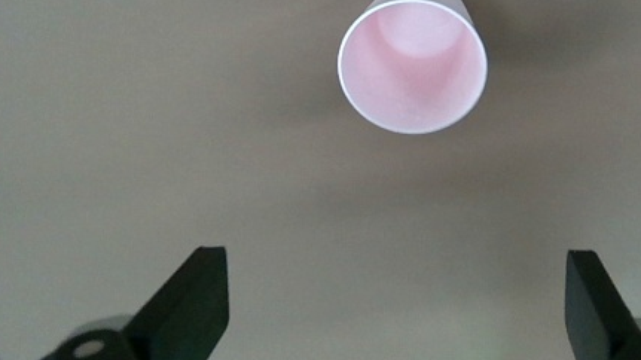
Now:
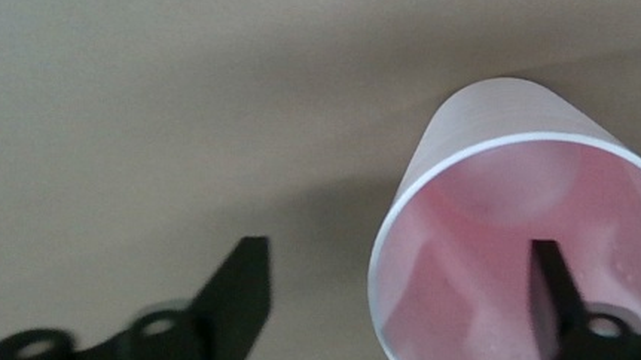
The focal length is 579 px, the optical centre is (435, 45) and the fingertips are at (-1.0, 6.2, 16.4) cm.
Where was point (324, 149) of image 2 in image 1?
[319, 9]
